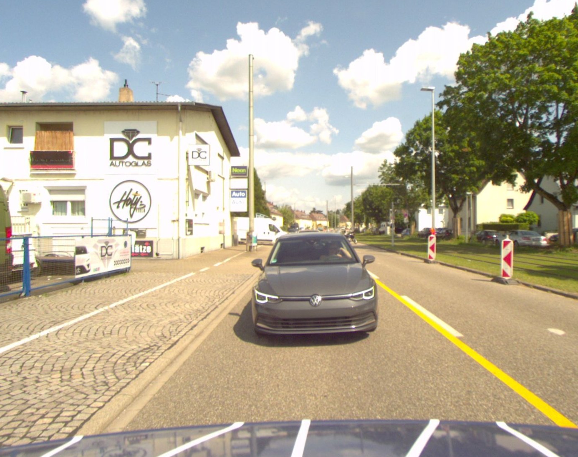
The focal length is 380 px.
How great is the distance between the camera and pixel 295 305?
15.7 ft

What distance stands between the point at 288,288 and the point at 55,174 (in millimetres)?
17367

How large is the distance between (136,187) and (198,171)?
3322 mm

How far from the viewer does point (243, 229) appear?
111ft

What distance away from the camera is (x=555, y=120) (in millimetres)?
25427

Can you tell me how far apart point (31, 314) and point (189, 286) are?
157 inches

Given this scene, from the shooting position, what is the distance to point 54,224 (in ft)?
60.8

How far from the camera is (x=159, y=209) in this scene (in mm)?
18238

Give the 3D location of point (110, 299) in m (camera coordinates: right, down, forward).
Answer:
(-4.05, 1.63, 8.91)

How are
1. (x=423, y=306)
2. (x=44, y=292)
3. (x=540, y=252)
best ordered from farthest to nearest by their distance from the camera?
(x=540, y=252) > (x=44, y=292) > (x=423, y=306)

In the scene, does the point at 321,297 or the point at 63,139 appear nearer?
the point at 321,297

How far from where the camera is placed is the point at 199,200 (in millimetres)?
21082

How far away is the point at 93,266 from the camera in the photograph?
35.1 ft

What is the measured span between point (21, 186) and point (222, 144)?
11579 millimetres

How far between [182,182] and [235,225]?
12.2 metres

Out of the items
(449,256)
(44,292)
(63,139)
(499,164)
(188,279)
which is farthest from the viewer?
(499,164)

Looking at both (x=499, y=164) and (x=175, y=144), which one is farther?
(x=499, y=164)

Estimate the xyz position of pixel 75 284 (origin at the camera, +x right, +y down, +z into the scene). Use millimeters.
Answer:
(-5366, 1424, 9887)

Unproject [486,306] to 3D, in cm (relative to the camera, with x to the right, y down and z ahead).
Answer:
(401, 157, 747)

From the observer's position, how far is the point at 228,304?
8.45 meters

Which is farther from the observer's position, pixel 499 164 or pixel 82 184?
pixel 499 164

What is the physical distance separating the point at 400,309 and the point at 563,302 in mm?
3965

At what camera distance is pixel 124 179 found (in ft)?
59.9
